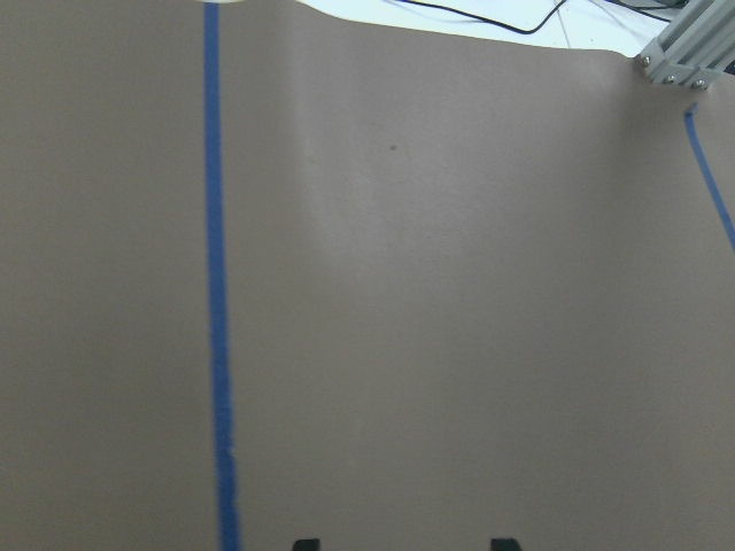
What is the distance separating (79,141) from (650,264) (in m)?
0.39

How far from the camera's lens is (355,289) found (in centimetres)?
32.5

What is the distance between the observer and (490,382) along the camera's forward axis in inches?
12.71

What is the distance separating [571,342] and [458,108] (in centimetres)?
19.1

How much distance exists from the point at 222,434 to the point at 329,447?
0.06m

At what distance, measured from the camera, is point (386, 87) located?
1.293 ft

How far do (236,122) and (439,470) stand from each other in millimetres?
249

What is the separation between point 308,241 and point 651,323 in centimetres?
24.3

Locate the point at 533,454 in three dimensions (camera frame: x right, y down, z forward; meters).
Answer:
(0.096, 0.102, 0.311)

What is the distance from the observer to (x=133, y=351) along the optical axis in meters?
0.28

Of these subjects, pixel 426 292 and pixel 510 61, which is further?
pixel 510 61

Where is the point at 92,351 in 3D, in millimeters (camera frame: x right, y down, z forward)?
(-141, 38, 274)

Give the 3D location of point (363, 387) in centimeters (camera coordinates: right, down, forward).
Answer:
(-0.3, 6.2, 30.2)

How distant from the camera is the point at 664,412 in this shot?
344 mm

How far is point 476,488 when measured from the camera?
11.62 inches

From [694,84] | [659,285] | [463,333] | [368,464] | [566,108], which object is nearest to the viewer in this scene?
[368,464]

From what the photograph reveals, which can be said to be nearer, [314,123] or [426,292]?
[426,292]

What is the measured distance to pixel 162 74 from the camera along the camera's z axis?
0.35 meters

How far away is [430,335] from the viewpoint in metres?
0.33

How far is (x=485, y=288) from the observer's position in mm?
348

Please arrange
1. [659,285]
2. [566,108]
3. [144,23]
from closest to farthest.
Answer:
[144,23]
[659,285]
[566,108]

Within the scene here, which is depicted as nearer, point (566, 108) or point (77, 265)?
point (77, 265)

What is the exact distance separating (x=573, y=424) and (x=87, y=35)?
396mm
